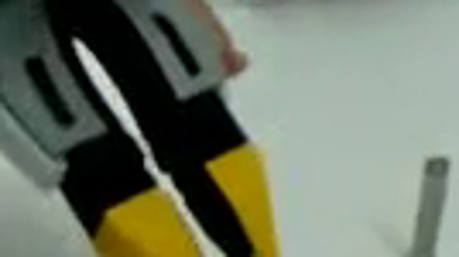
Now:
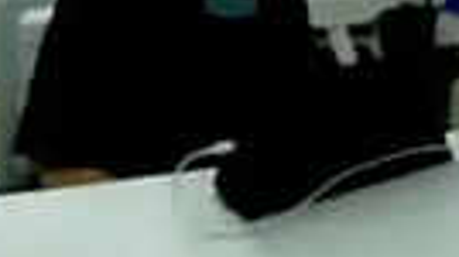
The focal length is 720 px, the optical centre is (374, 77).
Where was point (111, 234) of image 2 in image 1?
hidden
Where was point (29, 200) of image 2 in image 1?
out of view
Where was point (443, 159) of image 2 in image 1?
out of view
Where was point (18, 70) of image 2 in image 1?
out of view
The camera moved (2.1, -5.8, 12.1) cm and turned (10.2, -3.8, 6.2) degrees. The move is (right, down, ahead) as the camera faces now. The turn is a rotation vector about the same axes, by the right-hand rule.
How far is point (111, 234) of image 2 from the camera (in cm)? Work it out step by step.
Same point in image 1: hidden, so can't triangulate
Estimated depth ≈ 53.8 cm
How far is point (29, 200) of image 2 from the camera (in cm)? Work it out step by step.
Same point in image 1: out of view, so can't triangulate
Estimated depth ≈ 59.7 cm
